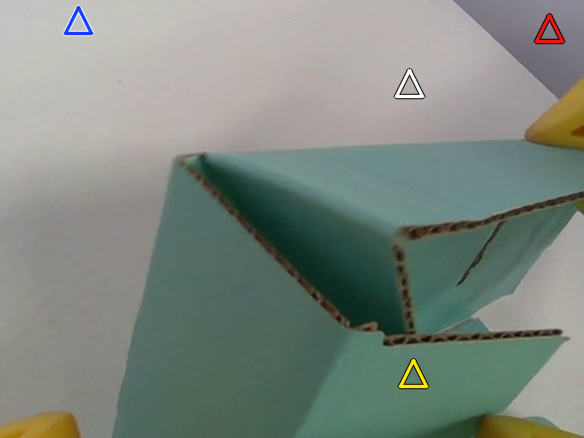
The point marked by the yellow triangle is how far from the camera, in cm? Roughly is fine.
7 cm
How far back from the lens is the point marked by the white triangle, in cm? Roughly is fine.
40 cm
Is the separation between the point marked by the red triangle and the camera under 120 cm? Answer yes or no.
Yes
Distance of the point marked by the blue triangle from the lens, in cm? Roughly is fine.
24 cm
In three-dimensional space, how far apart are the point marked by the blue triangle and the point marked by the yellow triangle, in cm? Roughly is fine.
24 cm
